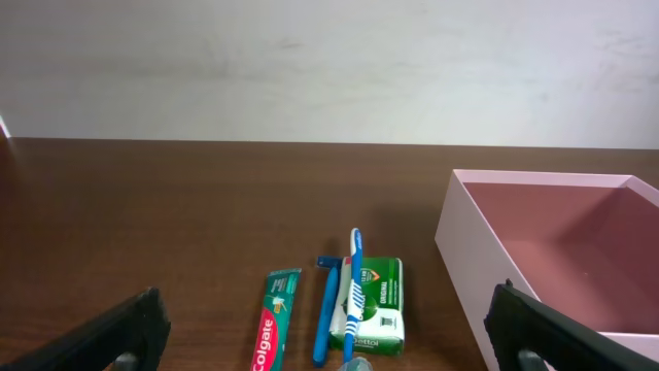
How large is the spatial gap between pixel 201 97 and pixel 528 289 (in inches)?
21.59

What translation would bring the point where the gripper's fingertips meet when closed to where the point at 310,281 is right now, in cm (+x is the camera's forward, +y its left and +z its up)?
(23.3, 1.8, -5.9)

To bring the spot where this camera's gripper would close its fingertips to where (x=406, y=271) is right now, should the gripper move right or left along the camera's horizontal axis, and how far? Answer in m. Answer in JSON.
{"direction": "right", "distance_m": 0.079}

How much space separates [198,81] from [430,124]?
1.364 feet

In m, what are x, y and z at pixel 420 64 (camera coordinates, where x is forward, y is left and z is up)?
(0.560, -0.152, 0.206)

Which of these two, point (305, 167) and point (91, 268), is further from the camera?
point (305, 167)

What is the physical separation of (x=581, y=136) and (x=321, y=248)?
0.585 meters

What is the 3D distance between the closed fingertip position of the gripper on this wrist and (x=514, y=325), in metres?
0.049

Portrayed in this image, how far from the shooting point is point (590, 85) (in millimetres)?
586

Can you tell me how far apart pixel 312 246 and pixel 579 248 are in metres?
0.307

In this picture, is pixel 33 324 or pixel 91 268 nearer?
pixel 33 324

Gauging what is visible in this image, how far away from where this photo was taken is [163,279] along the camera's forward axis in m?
0.322

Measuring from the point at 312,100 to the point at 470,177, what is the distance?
33.1 cm

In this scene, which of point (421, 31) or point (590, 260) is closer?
point (590, 260)

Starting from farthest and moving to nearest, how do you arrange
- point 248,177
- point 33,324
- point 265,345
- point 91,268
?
point 248,177 > point 91,268 > point 33,324 > point 265,345

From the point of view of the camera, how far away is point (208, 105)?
58.2 cm

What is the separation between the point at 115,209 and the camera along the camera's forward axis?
1.368ft

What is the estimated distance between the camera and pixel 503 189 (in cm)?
34.6

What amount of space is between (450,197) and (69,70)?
62.1cm

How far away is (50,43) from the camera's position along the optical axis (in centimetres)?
52.1

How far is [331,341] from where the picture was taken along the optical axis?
25.9 cm

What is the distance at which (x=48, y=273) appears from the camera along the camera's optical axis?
0.322 metres

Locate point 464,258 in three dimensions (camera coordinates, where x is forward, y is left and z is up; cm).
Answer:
(30.9, -12.5, -6.6)

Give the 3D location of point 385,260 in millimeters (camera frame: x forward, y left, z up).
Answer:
(314, -52, -69)

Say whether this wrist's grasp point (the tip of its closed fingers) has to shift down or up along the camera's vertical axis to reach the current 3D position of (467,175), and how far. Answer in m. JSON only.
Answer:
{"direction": "up", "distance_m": 0.045}

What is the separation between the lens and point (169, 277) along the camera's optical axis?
1.065 feet

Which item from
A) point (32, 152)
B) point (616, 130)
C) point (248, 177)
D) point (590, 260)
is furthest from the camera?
point (616, 130)
